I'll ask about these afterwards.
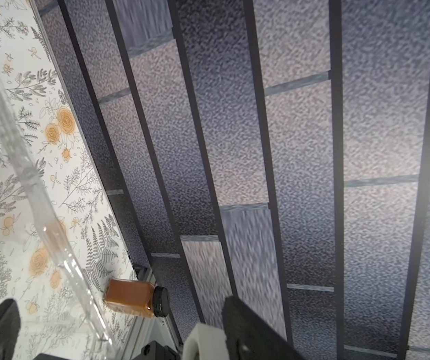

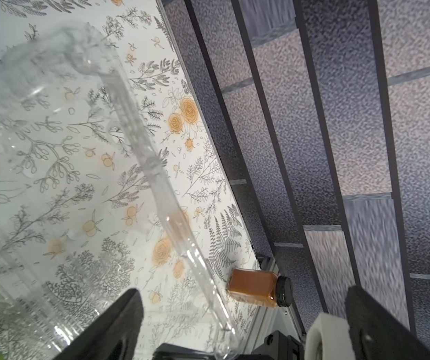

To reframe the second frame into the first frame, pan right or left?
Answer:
right
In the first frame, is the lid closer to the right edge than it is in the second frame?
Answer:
no
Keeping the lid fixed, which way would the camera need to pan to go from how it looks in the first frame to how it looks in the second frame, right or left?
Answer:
left
